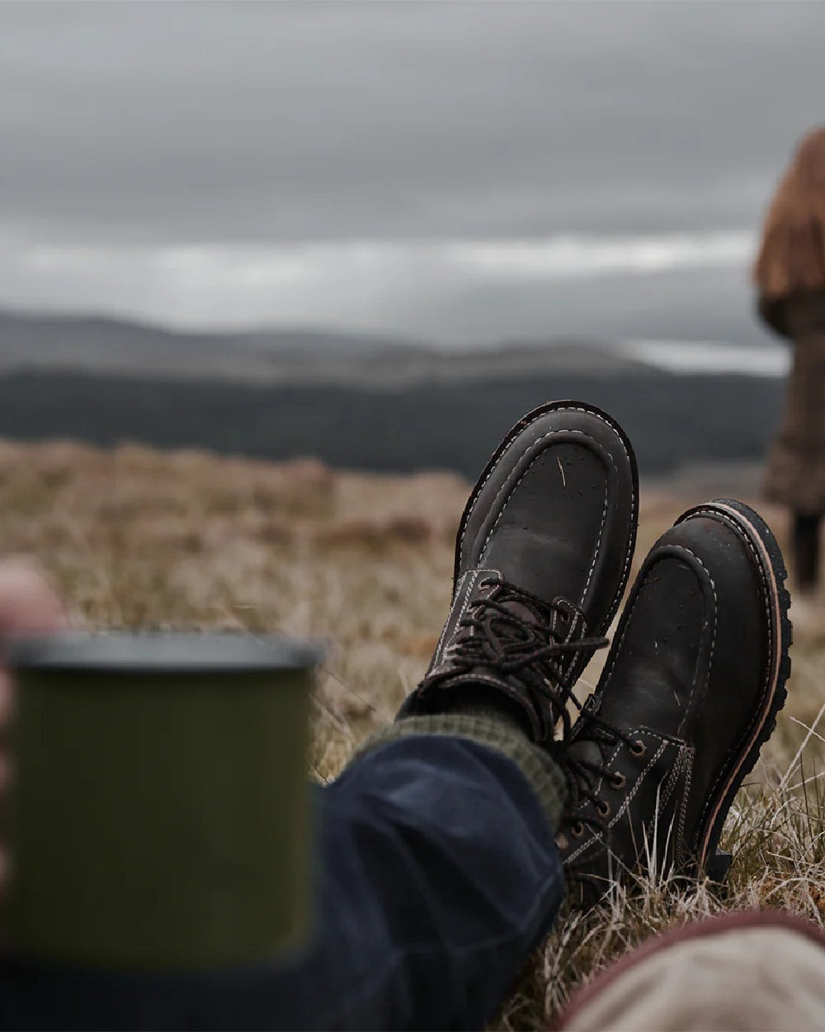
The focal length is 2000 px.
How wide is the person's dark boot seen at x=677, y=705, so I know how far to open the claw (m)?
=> about 0.12 m
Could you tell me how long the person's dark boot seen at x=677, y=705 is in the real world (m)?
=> about 0.28 m
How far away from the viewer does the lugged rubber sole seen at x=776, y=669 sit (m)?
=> about 1.35 m
